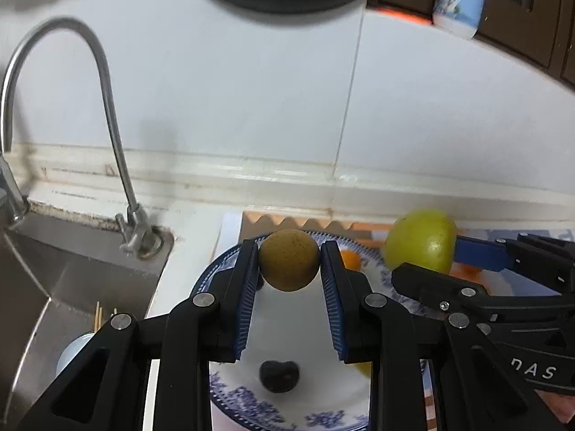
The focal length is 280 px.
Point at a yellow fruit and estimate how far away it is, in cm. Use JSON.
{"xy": [422, 238], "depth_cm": 13.6}
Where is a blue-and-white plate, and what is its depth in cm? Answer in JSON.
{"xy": [326, 408], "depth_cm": 15.2}
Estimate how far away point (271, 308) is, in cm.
23.0
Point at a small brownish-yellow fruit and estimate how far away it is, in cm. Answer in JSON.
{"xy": [288, 253], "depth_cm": 10.7}
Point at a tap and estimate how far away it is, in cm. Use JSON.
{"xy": [142, 242], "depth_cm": 27.8}
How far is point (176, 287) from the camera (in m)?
0.24
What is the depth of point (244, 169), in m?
0.34
